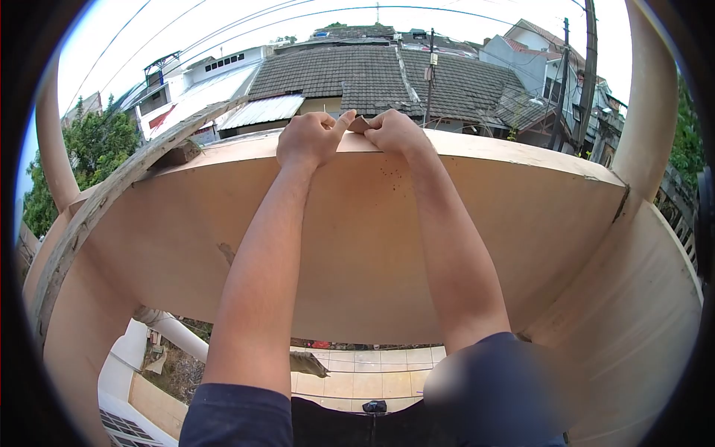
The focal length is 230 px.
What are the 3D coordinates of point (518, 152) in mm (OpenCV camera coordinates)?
(338, -157, 402)

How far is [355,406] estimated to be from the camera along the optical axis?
230.0cm

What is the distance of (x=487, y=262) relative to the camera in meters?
0.26

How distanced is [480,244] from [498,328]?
0.360 feet

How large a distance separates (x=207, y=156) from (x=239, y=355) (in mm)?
447

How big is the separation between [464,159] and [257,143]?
42.4cm

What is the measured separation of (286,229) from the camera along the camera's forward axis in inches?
9.91

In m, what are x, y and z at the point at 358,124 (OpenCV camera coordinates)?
(-0.012, -0.194, 0.414)

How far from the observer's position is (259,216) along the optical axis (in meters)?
0.26

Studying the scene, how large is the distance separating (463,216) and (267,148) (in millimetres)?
366

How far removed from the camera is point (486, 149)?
1.302ft

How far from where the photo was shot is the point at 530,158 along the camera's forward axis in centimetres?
38.3

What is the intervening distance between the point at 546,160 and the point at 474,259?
357mm

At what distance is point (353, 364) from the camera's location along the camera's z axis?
9.826ft

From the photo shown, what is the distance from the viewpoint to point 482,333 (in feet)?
0.73

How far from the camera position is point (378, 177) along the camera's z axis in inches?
15.57

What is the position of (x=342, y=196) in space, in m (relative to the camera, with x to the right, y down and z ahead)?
(-0.042, -0.050, 0.418)

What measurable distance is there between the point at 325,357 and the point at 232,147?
143.47 inches
